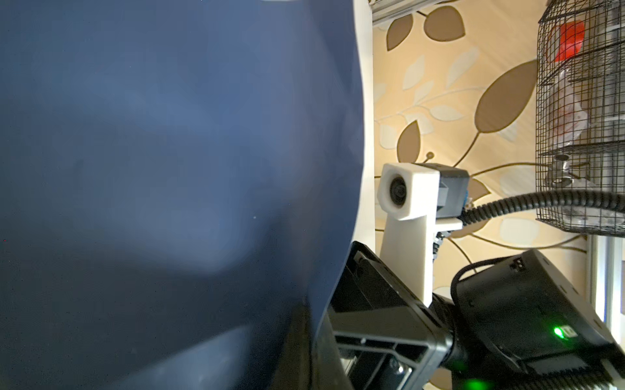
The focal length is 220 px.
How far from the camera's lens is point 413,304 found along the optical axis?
126 millimetres

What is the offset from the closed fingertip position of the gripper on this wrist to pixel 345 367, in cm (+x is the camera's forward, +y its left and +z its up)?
(3.5, -2.1, -4.5)

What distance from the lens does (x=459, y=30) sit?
1.649 feet

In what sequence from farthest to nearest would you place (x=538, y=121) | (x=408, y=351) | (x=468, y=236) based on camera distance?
(x=468, y=236)
(x=538, y=121)
(x=408, y=351)

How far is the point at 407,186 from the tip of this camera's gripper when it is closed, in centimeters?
9.2

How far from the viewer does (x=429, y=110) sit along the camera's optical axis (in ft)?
1.78

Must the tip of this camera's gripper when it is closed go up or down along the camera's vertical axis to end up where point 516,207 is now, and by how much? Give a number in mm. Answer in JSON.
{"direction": "up", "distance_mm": 43}

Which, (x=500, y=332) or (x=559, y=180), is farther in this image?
(x=559, y=180)

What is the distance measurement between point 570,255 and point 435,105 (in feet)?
1.30

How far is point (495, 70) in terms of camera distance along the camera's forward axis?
0.47 m

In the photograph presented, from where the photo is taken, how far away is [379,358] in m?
0.11

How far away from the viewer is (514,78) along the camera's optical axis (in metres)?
0.46

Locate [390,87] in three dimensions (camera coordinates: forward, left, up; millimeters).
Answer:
(584, -210, 269)

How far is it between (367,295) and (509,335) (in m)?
0.10

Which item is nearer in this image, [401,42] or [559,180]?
[559,180]

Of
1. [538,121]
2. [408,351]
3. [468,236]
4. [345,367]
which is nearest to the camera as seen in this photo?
[408,351]

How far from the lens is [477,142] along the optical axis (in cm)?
49.8

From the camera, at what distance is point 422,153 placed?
556mm

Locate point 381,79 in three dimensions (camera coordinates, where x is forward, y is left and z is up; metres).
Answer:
(0.595, -0.188, 0.294)

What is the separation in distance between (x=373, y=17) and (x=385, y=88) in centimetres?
17.0

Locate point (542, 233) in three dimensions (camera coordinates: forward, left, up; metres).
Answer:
(0.450, -0.477, -0.075)

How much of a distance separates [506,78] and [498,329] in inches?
21.15

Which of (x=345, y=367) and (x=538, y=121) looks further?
(x=538, y=121)

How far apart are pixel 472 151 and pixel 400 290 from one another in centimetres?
50.5

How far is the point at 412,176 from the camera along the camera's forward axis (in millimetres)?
131

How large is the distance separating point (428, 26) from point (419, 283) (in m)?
0.63
